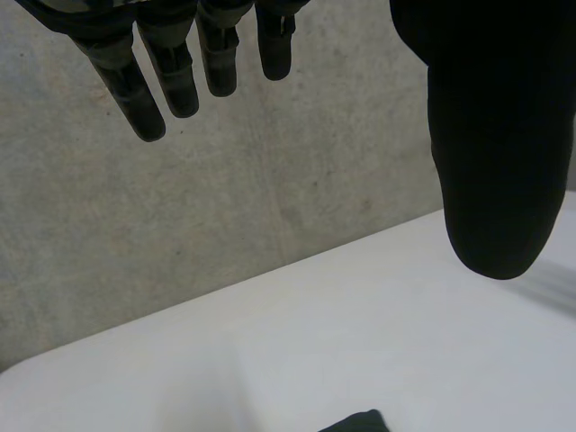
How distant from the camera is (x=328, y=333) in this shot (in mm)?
527

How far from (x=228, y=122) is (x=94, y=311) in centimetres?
43.4

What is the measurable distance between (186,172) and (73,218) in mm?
209

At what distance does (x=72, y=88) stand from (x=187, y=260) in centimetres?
35.4

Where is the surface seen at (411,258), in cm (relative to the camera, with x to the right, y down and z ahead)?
(24.0, 7.8, 68.8)

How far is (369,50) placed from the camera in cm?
73.3

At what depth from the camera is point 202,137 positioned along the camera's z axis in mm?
657

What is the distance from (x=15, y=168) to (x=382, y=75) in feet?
2.318

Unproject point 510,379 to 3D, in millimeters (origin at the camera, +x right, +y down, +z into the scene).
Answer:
(261, 189, 412)

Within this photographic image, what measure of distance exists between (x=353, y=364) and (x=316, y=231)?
1.180 ft

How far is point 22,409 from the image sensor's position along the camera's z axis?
0.500 meters

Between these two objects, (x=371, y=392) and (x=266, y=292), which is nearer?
(x=371, y=392)

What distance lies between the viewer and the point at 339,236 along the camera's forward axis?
0.799 meters

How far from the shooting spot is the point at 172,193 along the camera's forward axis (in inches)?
25.94

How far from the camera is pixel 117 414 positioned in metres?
0.452

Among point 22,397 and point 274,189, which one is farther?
point 274,189

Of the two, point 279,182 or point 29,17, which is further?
point 279,182

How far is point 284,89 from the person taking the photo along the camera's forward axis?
2.267 feet

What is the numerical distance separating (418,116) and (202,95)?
486 millimetres

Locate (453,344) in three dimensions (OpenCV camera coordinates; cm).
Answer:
(22.1, 16.9, 47.2)

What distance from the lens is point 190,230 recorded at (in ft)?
2.248
